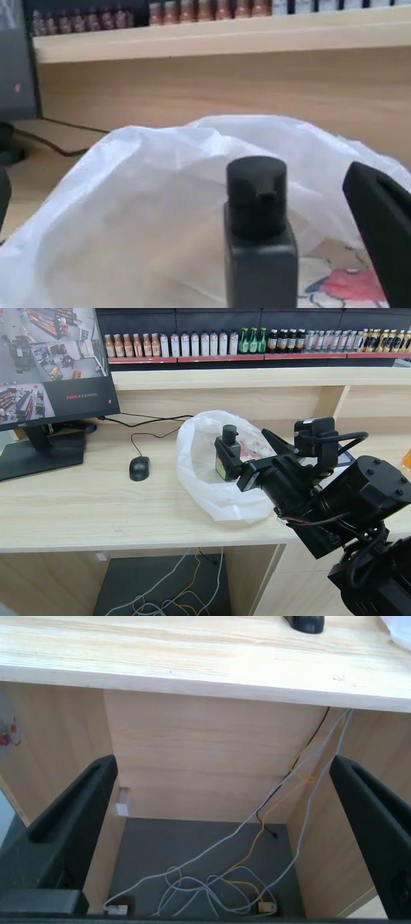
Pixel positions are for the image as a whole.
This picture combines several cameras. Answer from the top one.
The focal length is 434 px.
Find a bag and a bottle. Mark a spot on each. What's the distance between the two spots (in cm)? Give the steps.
Bag: at (111, 275), depth ≈ 31.1 cm
Bottle: at (261, 282), depth ≈ 22.9 cm
Gap across the image ≈ 8.7 cm
Depth gap = 31.1 − 22.9 = 8.2 cm
Total distance = √(gap across the image² + depth gap²) = √(8.7² + 8.2²) = 12.0 cm
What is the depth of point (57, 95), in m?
0.644
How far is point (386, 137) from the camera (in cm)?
49.1
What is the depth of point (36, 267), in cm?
21.5
